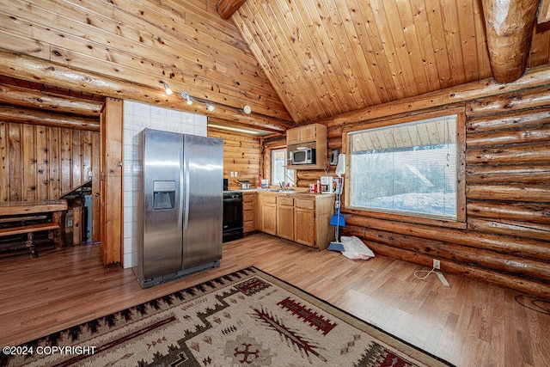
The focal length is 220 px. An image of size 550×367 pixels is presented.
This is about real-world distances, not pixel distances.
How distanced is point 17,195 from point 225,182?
3.89 metres

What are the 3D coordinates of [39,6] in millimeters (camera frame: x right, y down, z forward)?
(-2676, -2016, 2502)

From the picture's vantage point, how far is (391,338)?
1.89 meters

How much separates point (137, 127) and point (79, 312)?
2433mm

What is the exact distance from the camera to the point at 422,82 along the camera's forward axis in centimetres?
331

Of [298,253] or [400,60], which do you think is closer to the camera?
[400,60]

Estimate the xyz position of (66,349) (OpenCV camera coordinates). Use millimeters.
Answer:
(-1651, 1314, 1740)

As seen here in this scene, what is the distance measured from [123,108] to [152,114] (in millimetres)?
390

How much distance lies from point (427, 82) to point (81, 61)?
473cm

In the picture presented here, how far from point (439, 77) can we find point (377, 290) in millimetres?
3056

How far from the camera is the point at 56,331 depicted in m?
1.93

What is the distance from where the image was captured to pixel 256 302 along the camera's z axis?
7.82ft

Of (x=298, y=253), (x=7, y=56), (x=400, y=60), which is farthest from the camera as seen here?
(x=298, y=253)

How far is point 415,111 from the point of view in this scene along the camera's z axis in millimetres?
3512

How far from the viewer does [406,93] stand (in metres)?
3.56

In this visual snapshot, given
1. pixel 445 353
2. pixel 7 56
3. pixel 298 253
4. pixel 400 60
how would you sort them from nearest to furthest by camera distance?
pixel 445 353, pixel 7 56, pixel 400 60, pixel 298 253

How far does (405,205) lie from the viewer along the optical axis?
3678mm

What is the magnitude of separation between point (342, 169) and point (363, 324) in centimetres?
268

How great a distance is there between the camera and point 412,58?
10.1ft

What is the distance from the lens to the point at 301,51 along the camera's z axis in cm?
374

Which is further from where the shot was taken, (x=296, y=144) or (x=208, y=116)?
(x=296, y=144)

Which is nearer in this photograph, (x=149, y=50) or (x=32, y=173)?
(x=149, y=50)

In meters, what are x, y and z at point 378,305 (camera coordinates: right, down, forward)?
(1.11, 1.31, 2.36)
